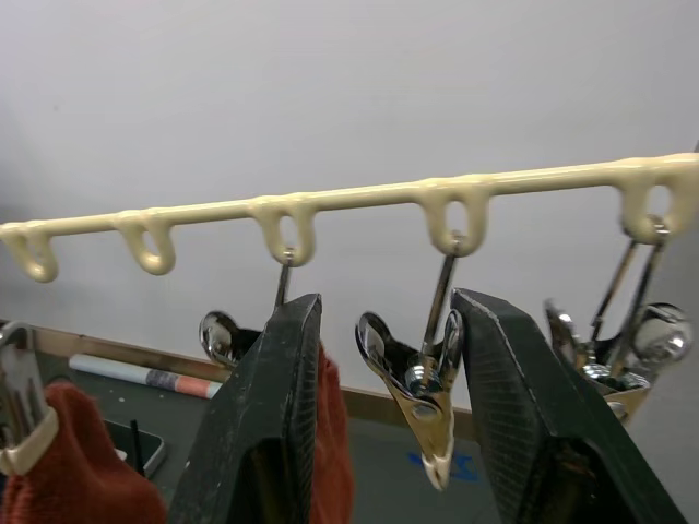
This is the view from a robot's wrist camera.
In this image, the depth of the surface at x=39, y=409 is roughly 0.141 m.
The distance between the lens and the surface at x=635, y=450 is 0.060 m.
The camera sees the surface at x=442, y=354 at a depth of 0.108 m.
